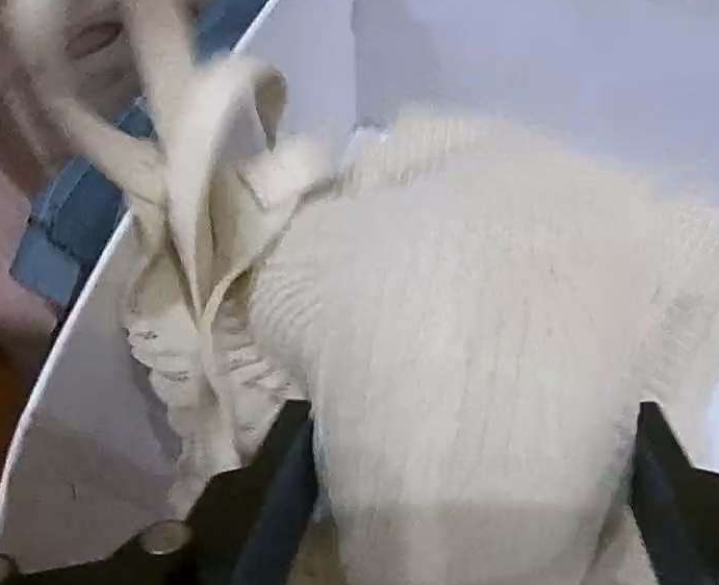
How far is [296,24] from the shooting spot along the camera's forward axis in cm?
18.4

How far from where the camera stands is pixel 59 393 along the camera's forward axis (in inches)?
4.73

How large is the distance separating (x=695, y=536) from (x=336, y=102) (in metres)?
0.215

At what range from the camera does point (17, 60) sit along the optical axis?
388 mm

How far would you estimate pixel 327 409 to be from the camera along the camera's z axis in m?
0.111

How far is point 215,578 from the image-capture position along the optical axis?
74 millimetres

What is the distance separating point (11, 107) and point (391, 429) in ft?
1.477

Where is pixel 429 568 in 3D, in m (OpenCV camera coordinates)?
(0.011, 0.049, 0.106)

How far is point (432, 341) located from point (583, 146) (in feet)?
0.603

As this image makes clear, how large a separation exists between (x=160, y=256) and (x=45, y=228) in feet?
1.120

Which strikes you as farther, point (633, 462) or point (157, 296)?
point (157, 296)

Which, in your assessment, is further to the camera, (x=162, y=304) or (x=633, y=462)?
(x=162, y=304)

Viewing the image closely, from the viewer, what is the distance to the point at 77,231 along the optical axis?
42.4 cm

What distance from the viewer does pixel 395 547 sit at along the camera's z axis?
0.106 metres

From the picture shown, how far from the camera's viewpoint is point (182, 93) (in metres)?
0.125

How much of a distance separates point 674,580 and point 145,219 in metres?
0.120

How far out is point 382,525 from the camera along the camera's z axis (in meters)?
0.106

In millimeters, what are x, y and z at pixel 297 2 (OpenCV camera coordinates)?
(-21, -87, 180)

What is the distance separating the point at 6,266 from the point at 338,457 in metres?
0.520

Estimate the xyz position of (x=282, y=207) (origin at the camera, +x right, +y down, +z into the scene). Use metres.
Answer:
(-0.016, -0.018, 0.134)
